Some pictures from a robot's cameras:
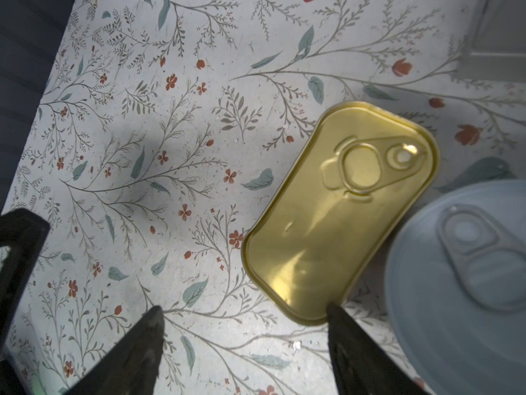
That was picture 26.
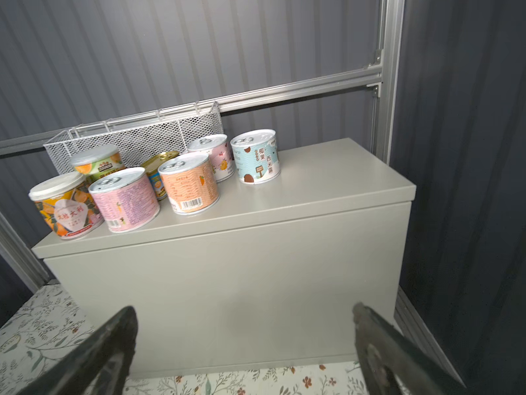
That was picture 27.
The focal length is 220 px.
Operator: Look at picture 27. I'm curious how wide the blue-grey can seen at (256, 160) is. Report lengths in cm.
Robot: 6.9 centimeters.
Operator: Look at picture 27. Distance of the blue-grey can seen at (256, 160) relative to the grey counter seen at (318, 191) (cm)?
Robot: 10.3 centimeters.
